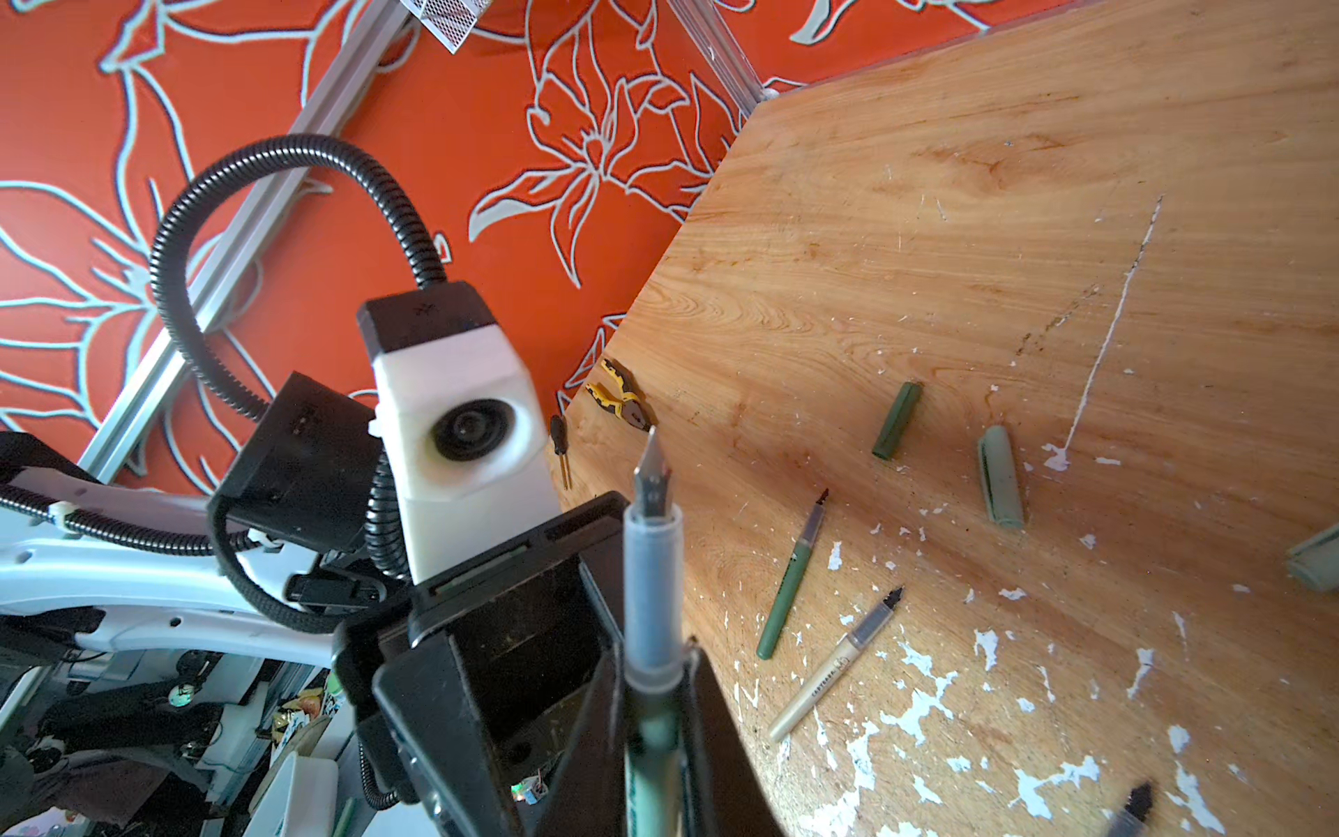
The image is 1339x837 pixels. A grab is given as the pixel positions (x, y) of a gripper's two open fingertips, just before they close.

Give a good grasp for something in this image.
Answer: [[824, 640], [861, 688]]

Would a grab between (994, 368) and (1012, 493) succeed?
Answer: No

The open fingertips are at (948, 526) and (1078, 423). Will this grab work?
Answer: No

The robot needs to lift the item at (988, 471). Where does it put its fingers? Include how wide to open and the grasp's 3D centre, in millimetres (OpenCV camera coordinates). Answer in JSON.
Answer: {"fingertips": [[941, 486], [1068, 468]], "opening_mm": 64, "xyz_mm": [209, 42, 283]}

